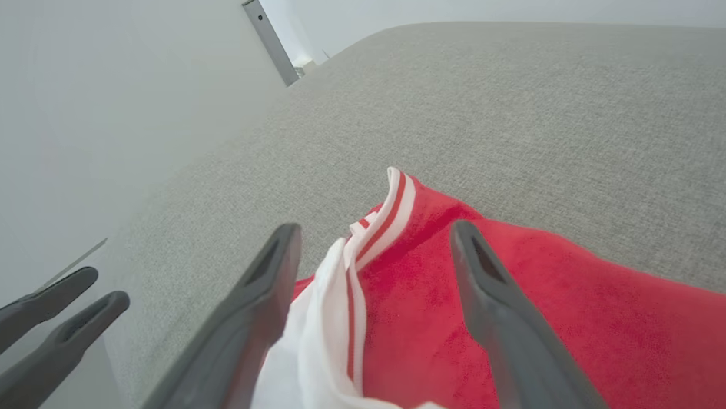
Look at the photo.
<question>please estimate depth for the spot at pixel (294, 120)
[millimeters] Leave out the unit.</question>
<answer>385</answer>
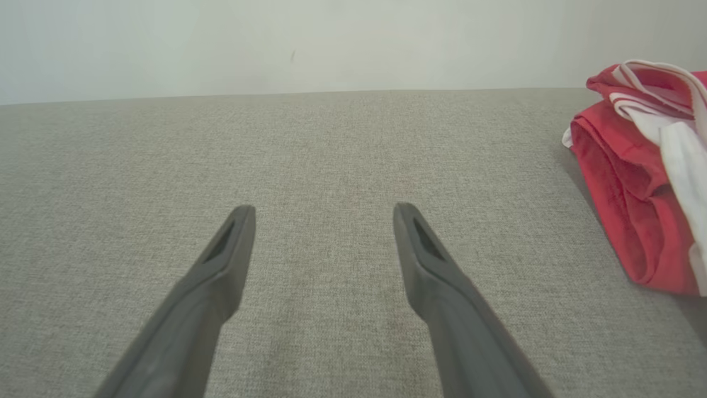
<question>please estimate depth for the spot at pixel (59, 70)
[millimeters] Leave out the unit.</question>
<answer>567</answer>
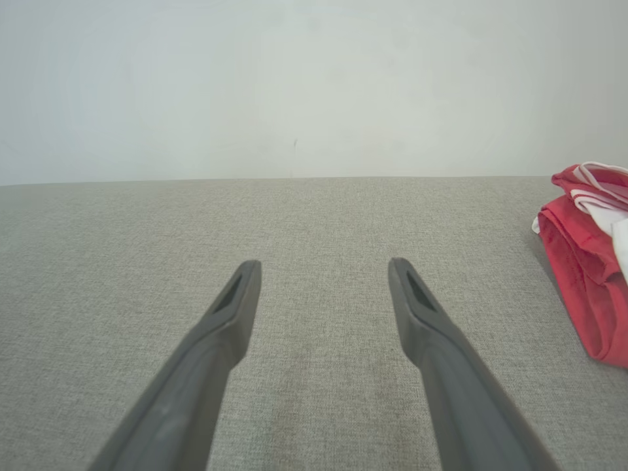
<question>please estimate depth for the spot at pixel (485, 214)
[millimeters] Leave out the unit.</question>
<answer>301</answer>
